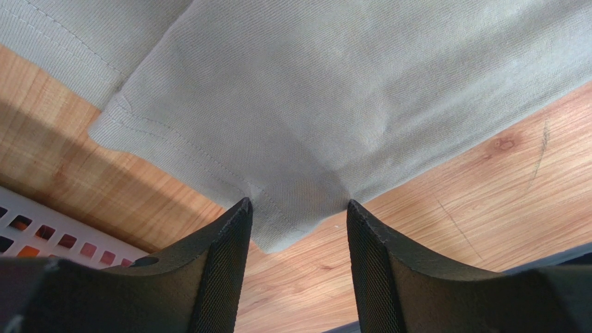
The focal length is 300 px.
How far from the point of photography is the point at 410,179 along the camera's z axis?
0.153 metres

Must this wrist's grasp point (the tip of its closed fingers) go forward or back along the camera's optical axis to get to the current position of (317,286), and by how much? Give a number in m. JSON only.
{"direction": "forward", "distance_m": 0.078}

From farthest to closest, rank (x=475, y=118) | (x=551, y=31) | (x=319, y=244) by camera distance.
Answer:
(x=319, y=244) → (x=475, y=118) → (x=551, y=31)

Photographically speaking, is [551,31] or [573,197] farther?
[573,197]

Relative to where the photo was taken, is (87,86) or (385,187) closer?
(87,86)

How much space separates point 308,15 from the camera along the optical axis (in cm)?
10.2

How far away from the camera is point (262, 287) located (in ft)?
0.753

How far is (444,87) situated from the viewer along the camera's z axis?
0.116 metres

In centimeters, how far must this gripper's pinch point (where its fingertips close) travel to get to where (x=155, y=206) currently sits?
8.4

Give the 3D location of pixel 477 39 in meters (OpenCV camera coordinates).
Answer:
(0.063, -0.046, 0.105)

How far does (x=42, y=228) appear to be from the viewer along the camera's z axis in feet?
0.493

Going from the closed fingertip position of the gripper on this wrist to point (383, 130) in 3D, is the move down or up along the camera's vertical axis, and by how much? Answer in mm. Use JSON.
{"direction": "up", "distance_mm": 36}

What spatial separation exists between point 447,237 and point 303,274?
100 millimetres

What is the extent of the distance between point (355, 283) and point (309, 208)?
0.158 ft

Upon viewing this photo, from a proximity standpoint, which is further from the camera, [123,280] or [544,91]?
[544,91]

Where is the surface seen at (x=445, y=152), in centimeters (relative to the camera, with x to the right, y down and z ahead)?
(6.6, -0.8, 13.6)

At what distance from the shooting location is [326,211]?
0.527ft

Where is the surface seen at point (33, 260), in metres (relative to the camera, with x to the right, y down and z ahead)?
(-0.030, 0.010, 0.034)

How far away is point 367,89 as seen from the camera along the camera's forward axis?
12.0cm

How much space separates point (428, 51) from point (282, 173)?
81 mm

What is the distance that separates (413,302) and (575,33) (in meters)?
0.112

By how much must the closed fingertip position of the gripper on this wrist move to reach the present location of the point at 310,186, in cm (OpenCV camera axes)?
(0.6, -1.0, 0.1)

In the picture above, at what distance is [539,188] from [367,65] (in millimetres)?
121

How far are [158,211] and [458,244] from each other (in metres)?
0.185

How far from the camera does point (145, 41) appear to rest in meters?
0.109

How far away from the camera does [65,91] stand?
12.2cm

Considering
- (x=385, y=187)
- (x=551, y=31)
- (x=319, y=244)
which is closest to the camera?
(x=551, y=31)
